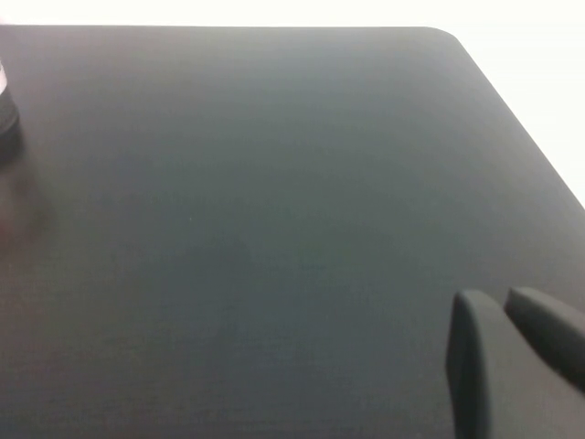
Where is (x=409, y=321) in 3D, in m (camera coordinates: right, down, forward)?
(0.066, 0.051, 0.294)

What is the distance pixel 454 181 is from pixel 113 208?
0.770ft

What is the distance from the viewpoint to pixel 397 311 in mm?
299

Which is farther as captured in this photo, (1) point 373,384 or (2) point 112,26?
(2) point 112,26

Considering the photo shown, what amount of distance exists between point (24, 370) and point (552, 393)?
0.770 feet

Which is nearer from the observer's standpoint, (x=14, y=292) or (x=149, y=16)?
(x=14, y=292)

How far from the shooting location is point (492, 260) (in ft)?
1.11

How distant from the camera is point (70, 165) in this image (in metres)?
0.36

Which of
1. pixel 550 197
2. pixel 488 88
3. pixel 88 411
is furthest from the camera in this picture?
pixel 488 88

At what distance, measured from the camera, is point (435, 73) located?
52.5cm

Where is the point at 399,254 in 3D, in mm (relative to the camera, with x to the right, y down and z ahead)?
(70, 18, 332)

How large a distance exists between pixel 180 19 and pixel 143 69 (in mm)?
137

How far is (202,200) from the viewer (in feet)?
1.14

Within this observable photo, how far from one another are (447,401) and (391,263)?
8.8 centimetres

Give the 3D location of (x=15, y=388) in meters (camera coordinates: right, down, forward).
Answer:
(-0.117, 0.071, 0.242)

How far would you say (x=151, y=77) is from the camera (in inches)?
17.95

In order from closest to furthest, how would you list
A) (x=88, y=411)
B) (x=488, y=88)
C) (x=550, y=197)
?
1. (x=88, y=411)
2. (x=550, y=197)
3. (x=488, y=88)

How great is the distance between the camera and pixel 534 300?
0.11 m

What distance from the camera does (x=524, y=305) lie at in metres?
0.11

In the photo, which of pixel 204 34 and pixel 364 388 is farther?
pixel 204 34

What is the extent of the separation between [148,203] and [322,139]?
146 mm

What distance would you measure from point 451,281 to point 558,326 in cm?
22.9

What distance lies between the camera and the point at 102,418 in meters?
0.24
